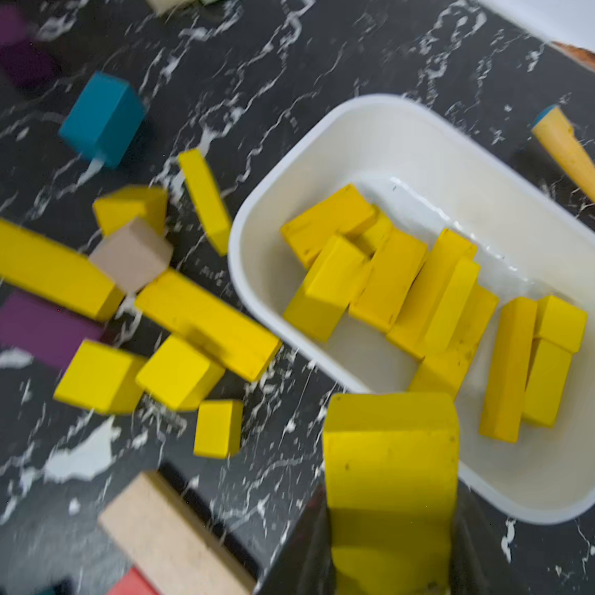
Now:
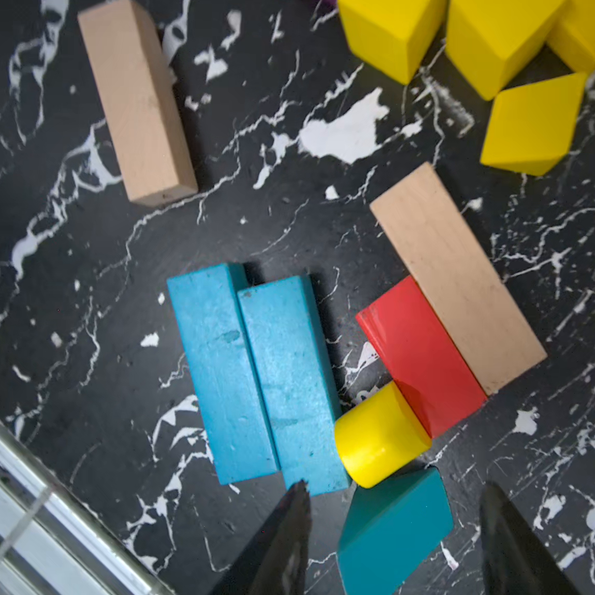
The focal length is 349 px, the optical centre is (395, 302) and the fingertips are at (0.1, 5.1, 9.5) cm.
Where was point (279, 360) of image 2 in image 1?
out of view
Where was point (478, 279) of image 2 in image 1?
[188, 551]
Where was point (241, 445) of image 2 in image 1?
out of view
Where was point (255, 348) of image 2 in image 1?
out of view
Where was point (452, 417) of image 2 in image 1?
out of view
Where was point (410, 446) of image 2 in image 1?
out of view
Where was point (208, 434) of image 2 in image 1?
out of view
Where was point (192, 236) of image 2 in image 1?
out of view
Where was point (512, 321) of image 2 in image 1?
[219, 577]
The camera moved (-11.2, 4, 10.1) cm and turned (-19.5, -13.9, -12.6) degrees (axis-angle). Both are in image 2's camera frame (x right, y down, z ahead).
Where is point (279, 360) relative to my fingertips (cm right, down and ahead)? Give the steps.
Match in image 1: out of view, so can't triangulate
Depth by eye ~ 14.9 cm
Right of the camera ~ -5.0 cm
Down from the camera ~ 2.3 cm
Offset = (right, down, depth) - fingertips = (-5.0, 2.3, 14.9) - (0.1, 5.1, 9.5) = (-5.1, -2.8, 5.4) cm
Between the fingers? no
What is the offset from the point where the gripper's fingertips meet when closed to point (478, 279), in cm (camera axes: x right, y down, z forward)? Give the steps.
Match in image 1: (188, 551)
Lens distortion: small
Without the rotation = (188, 551) rotated by (19.5, 13.9, 12.6) degrees = (283, 358)
Shift in x = 283 - 478 = -195 px
Pixels from centre = 283 - 395 = -112 px
Depth = (focal length * move right - pixels from centre * move ahead) / shift = (349 * (-11.2) - (-112) * 10.1) / (-195) = (-3908.8 - (-1131.2)) / (-195) = -2777.6 / (-195) = 14.2 cm
Right of the camera = (x - centre x) * depth / focal length = (478 - 395) * 14.2 / 349 = 3.4 cm
Down from the camera = (y - centre y) * depth / focal length = (279 - 302) * 14.2 / 349 = -0.9 cm
Offset = (right, down, depth) - fingertips = (3.4, -0.9, 14.2) - (0.1, 5.1, 9.5) = (3.3, -6.0, 4.7) cm
Between the fingers? no
